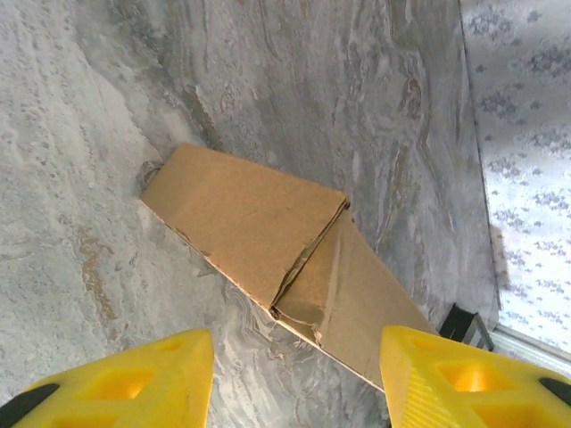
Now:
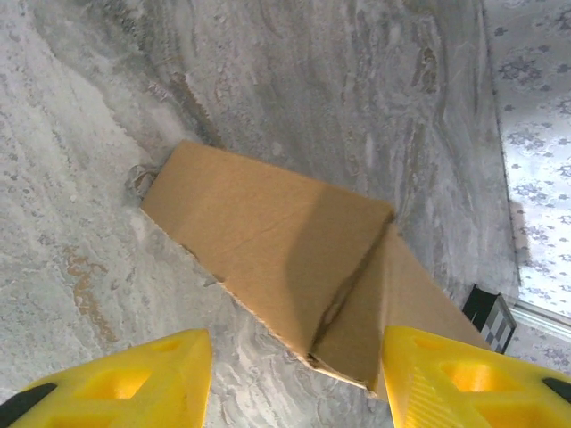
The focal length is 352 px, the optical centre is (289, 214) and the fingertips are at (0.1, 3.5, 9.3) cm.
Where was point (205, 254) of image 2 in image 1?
[195, 235]
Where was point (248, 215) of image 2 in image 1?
[234, 203]
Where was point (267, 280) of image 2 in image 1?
[244, 253]
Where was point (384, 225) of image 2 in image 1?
[340, 209]
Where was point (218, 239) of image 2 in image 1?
[207, 222]
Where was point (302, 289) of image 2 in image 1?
[272, 258]
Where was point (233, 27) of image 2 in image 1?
[240, 49]
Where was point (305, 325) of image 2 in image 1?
[271, 285]
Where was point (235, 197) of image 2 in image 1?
[225, 189]
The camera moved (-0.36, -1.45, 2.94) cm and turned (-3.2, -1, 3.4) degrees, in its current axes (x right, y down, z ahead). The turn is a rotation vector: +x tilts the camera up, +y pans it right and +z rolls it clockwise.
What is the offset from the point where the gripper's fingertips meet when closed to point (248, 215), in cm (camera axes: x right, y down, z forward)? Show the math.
In image 1: (234, 203)
Lens distortion: small
With the camera's turn undone = (234, 203) rotated by (3.2, 1, -3.4) degrees = (239, 186)
Shift in y = 186 - 215 = -29 px
Pixels from centre = 186 - 214 = -28 px
Depth = (focal length * move down - pixels from centre * move ahead) / shift = (352 * (-1.45) - (-28) * 2.94) / (-29) = (-510.4 - (-82.32)) / (-29) = -428.08 / (-29) = 14.8 cm
Right of the camera = (x - centre x) * depth / focal length = (248 - 289) * 14.8 / 352 = -1.7 cm
Down from the camera = (y - centre y) * depth / focal length = (215 - 214) * 14.8 / 352 = 0.0 cm
Offset = (right, down, depth) - fingertips = (-1.7, 0.0, 14.8) - (0.1, 3.5, 9.3) = (-1.8, -3.5, 5.5) cm
Between the fingers? no
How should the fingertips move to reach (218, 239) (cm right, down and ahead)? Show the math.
In image 1: (207, 222)
Lens distortion: small
With the camera's turn undone = (207, 222) rotated by (3.2, 1, -3.4) degrees = (213, 207)
Shift in y = 207 - 239 = -32 px
Pixels from centre = 207 - 214 = -7 px
Depth = (focal length * move down - pixels from centre * move ahead) / shift = (352 * (-1.45) - (-7) * 2.94) / (-32) = (-510.4 - (-20.58)) / (-32) = -489.82 / (-32) = 15.3 cm
Right of the camera = (x - centre x) * depth / focal length = (218 - 289) * 15.3 / 352 = -3.1 cm
Down from the camera = (y - centre y) * depth / focal length = (239 - 214) * 15.3 / 352 = 1.1 cm
Offset = (right, down, depth) - fingertips = (-3.1, 1.1, 15.3) - (0.1, 3.5, 9.3) = (-3.2, -2.4, 6.0) cm
Between the fingers? no
